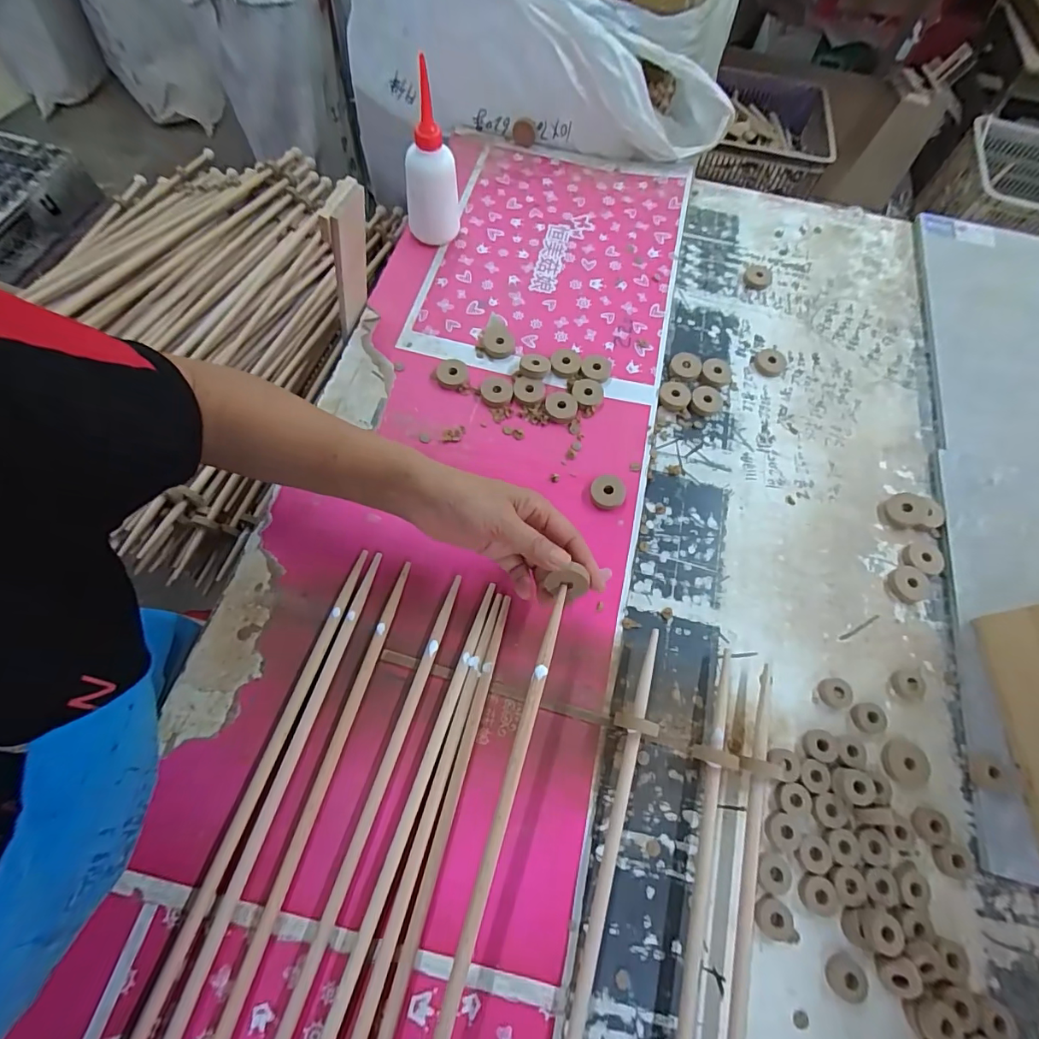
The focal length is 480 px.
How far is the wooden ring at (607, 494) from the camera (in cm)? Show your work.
Endpoints: (589, 492), (626, 492)
Real size ≈ 3.7 cm
Size in pixels = 626 - 589 = 37 px
Distance = focal length * real size / size in pixels = 480 * 3.7 / 37 = 48.0 cm
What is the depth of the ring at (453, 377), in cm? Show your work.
Endpoints: (434, 375), (469, 375)
Real size ≈ 3.9 cm
Size in pixels = 469 - 434 = 35 px
Distance = focal length * real size / size in pixels = 480 * 3.9 / 35 = 53.5 cm
